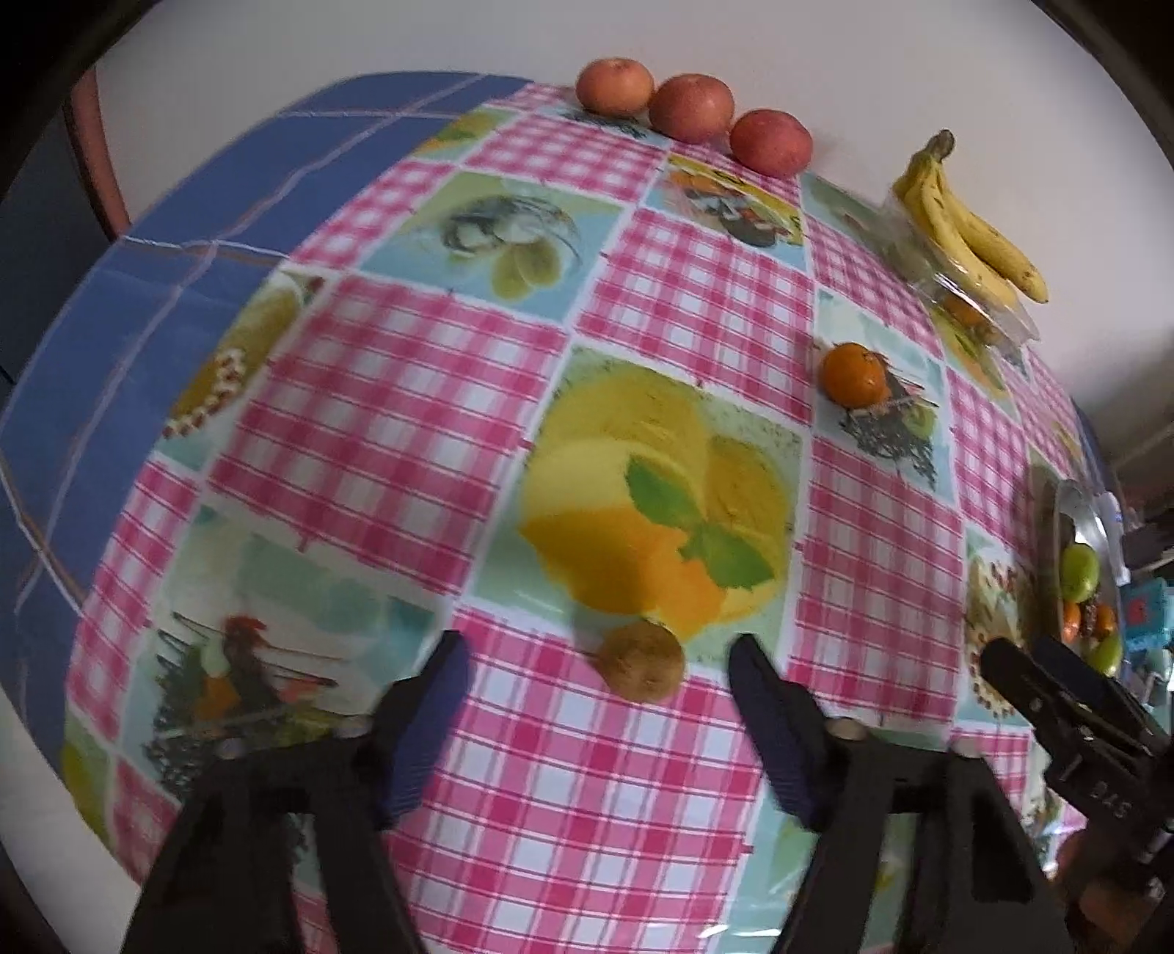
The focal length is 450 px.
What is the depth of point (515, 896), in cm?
10.6
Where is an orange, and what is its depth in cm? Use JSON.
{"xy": [853, 382], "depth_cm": 18.8}
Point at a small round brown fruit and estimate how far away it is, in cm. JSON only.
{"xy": [642, 657], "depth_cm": 12.6}
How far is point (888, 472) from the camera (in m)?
0.200
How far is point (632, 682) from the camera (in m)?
0.125
